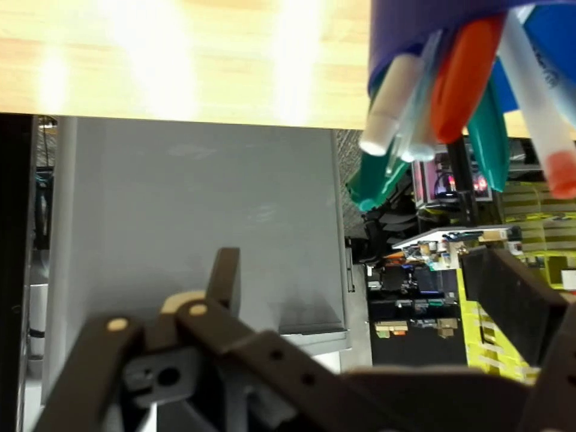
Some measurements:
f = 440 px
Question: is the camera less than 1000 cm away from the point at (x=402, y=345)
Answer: yep

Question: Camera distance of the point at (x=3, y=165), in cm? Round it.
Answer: 67 cm

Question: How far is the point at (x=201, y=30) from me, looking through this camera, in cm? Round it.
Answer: 28 cm

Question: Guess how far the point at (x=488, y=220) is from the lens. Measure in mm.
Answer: 3500 mm

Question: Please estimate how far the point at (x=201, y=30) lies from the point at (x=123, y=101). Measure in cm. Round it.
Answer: 13 cm

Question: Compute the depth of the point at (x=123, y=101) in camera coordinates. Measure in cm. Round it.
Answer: 38 cm

